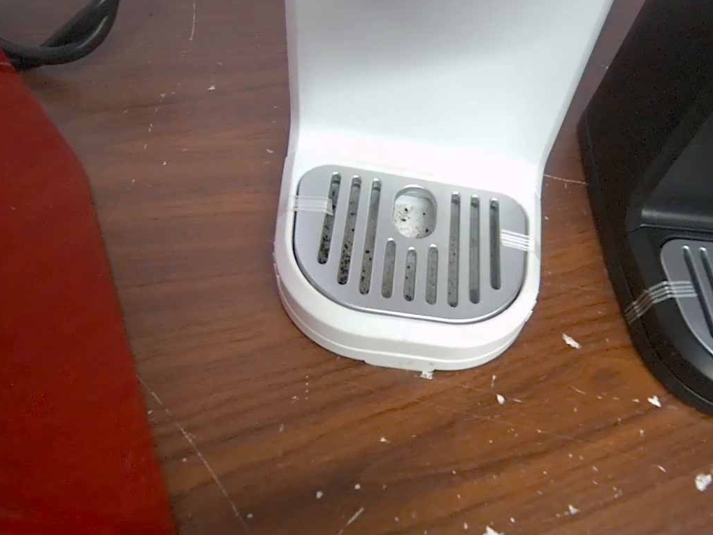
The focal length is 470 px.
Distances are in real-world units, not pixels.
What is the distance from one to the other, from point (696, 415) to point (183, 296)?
0.233 meters

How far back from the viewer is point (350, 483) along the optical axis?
0.557 feet

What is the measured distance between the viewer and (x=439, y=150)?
8.70 inches

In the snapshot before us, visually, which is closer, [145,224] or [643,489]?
[643,489]

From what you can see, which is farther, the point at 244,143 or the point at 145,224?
the point at 244,143

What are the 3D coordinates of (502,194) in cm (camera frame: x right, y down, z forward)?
(7.0, -3.1, 21.9)

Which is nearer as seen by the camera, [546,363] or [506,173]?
[546,363]

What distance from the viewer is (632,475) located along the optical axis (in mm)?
176

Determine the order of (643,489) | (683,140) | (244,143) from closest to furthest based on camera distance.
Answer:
(643,489) < (683,140) < (244,143)

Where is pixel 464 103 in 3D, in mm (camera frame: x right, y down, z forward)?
(47, -64, 205)

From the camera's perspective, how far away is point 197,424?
0.180 m

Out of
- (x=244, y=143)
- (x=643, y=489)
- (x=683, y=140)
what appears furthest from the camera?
(x=244, y=143)

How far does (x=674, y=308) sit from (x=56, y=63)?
31.4 centimetres

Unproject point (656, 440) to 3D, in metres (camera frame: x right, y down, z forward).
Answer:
(0.132, 0.071, 0.185)

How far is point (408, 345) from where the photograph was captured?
183 mm

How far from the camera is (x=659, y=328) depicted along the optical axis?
0.194 m

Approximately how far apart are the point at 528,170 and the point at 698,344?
10.4 centimetres

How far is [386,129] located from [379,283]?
6.9 centimetres

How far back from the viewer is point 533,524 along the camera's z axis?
0.537 ft

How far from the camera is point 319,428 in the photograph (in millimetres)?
181

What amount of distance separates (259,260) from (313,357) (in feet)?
0.168

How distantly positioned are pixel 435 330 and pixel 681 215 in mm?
143

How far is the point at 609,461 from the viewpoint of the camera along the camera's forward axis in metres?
0.179
